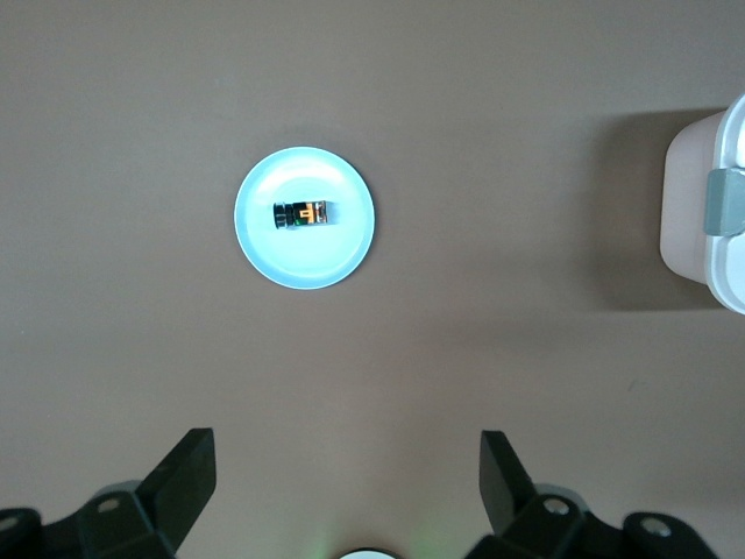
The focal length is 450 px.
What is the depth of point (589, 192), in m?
0.58
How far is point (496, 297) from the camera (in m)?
0.62
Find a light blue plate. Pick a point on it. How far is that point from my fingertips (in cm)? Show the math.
Where the fingertips would meet: at (347, 455), depth ≈ 16.4 cm
Light blue plate: at (311, 256), depth ≈ 61.1 cm
Forward = object depth - fingertip depth = 61.1 - 16.4 = 44.7 cm
Right of the fingertips ≈ -7.7 cm
Down from the fingertips ≈ -10.0 cm
Total distance = sqrt(forward^2 + right^2 + down^2) = sqrt(44.7^2 + (-7.7)^2 + (-10.0)^2) = 46.4 cm
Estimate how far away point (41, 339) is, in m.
0.66
